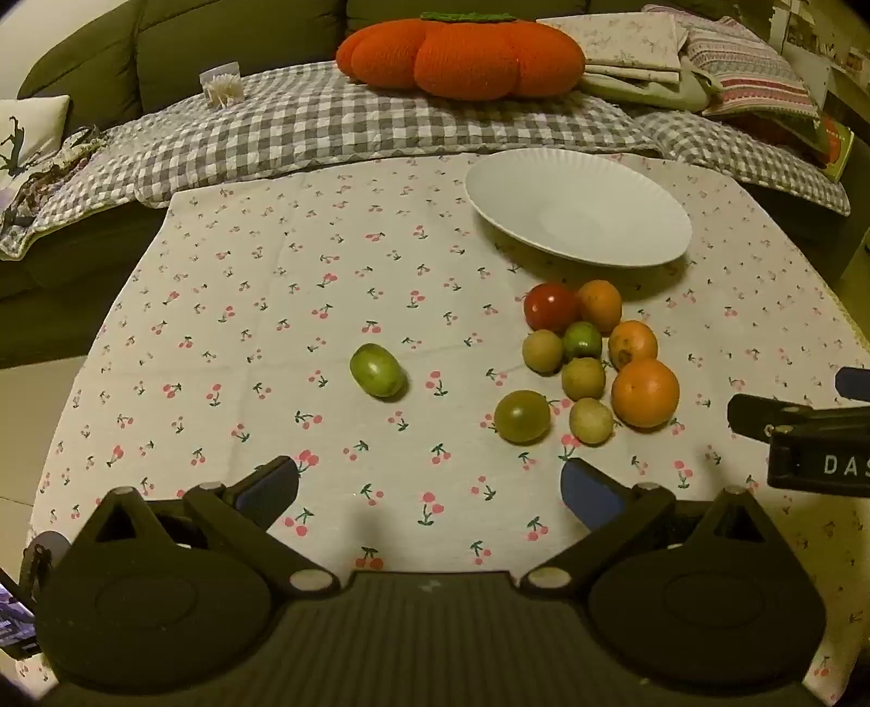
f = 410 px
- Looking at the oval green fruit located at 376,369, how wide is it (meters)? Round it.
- Close to 0.04 meters.
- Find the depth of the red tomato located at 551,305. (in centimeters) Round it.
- It's about 26 centimeters away.
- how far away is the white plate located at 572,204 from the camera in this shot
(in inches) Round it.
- The white plate located at 572,204 sits about 15 inches away.
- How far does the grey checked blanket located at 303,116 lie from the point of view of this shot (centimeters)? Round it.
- Estimated at 43 centimeters.
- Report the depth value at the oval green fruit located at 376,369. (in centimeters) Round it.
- 23 centimeters from the camera.
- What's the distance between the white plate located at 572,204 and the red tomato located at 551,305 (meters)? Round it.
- Approximately 0.18 meters.
